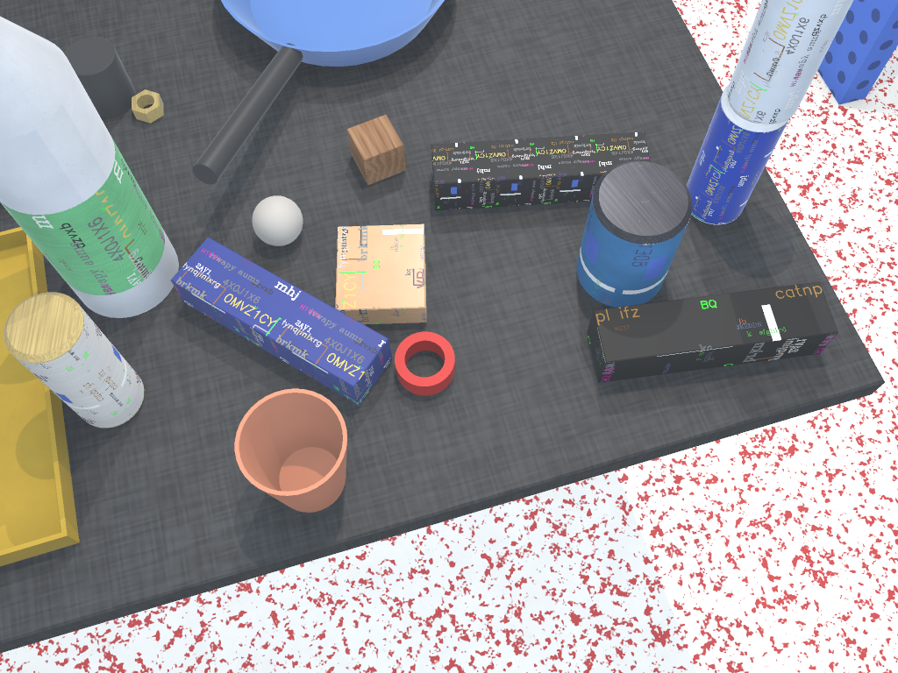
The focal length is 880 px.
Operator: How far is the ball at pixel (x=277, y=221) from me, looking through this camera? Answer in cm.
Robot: It's roughly 73.3 cm from the lens.
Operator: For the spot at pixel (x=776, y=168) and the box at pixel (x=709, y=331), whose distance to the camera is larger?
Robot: The spot at pixel (x=776, y=168) is further.
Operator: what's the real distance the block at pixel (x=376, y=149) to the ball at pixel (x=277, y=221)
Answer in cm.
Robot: About 10.9 cm apart.
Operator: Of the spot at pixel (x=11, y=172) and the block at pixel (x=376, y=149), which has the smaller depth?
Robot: It's the spot at pixel (x=11, y=172).
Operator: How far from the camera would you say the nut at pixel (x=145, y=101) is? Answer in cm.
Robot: 83.3 cm, roughly.
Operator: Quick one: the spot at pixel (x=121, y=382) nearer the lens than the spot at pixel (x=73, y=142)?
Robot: No
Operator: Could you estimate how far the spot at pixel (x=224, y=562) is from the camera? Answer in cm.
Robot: I'd estimate 65.0 cm.
